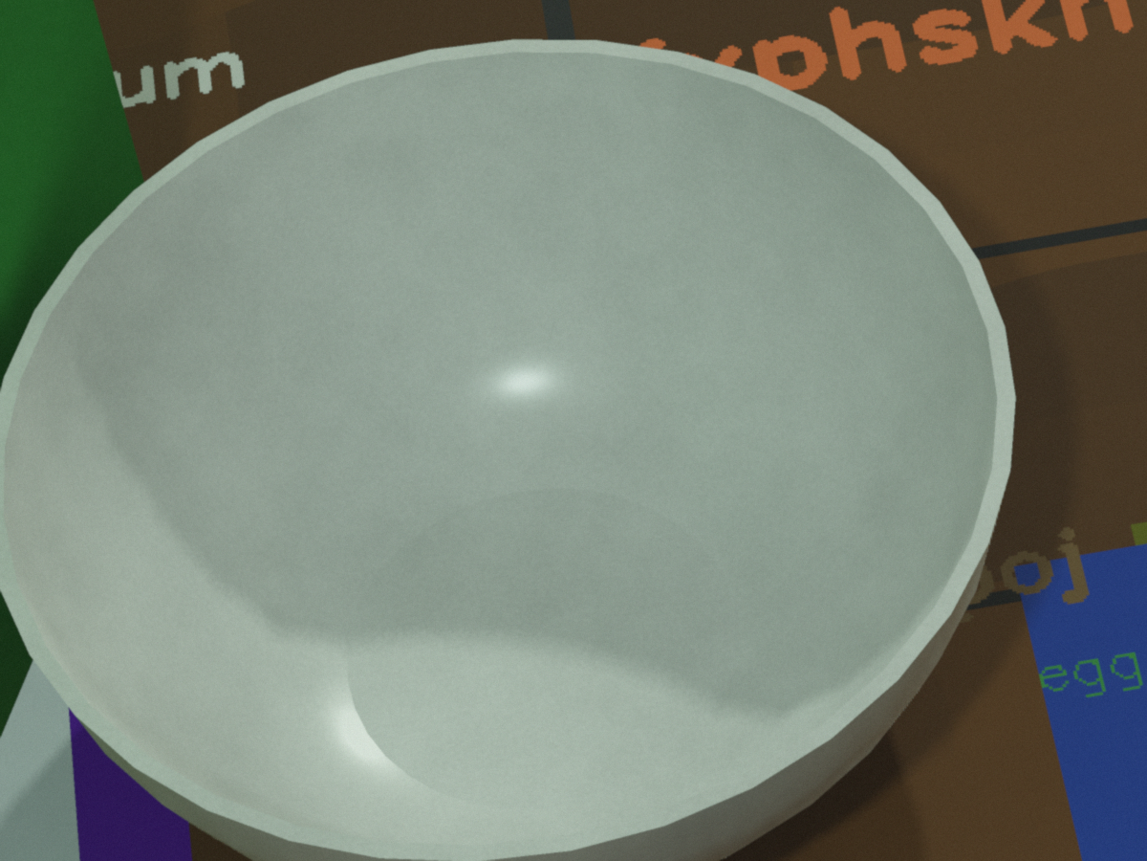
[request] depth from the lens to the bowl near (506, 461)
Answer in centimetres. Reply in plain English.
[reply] About 86.0cm.
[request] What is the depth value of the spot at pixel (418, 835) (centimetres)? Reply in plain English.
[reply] I'd say 81.1cm.
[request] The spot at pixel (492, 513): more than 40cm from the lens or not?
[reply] yep
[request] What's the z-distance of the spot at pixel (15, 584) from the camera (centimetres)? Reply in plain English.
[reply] Maybe 77.7cm.
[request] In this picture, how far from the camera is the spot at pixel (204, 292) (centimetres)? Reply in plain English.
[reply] I'd estimate 84.2cm.
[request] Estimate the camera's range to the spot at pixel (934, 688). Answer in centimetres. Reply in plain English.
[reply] I'd estimate 82.6cm.
